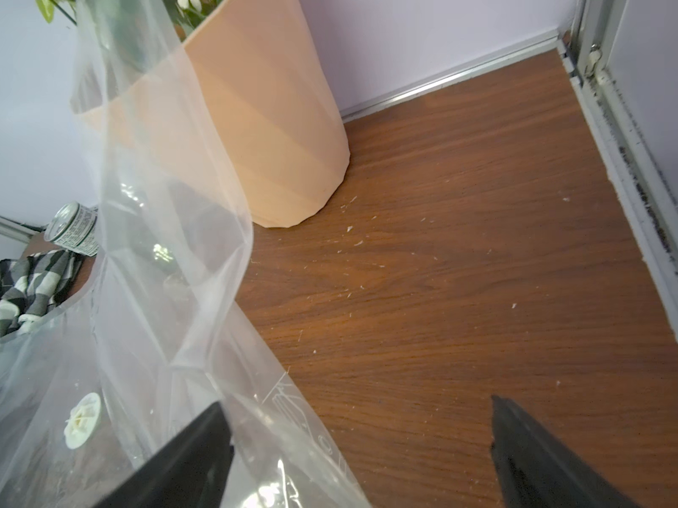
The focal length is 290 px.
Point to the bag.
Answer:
(178, 308)

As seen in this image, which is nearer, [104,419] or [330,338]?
[330,338]

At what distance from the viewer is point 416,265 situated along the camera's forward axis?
10.22 inches

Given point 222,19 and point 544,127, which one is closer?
point 222,19

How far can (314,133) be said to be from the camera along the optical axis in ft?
0.930

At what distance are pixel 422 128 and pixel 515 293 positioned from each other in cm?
21.2

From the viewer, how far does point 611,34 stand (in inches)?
11.31

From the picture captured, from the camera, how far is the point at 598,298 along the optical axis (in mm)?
194

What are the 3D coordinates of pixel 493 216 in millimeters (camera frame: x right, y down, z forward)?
(140, -32, 254)

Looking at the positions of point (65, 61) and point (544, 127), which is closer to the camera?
point (544, 127)

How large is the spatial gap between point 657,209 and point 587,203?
1.76 inches

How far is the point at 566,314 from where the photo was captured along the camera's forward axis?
0.197 m

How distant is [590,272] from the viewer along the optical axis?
204 mm

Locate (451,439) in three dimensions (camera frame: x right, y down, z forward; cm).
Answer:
(7.6, 11.6, 18.8)

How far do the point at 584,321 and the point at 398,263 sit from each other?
5.53 inches

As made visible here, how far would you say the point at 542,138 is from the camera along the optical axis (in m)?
0.273

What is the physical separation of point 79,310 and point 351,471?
469 millimetres

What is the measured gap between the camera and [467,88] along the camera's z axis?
344 millimetres
